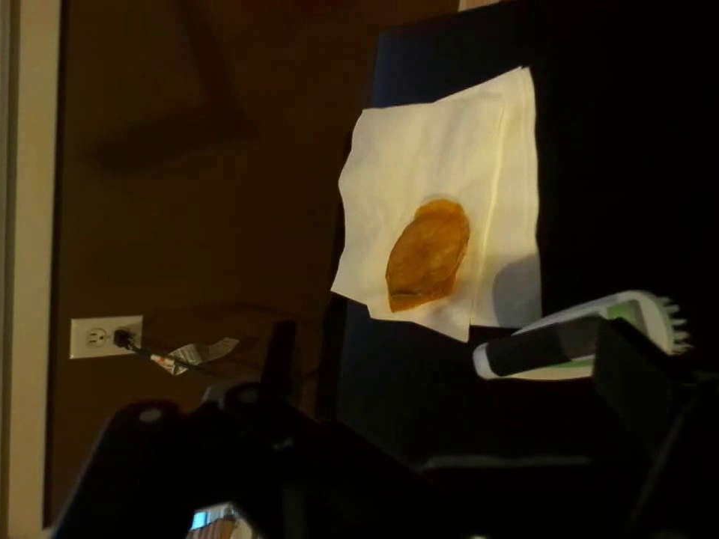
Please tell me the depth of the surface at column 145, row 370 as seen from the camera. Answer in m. 1.006 meters.
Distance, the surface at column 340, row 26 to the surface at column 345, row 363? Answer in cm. 80.3 centimeters.
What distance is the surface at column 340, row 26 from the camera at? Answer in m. 1.087 meters.
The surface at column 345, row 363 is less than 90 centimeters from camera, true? Yes.
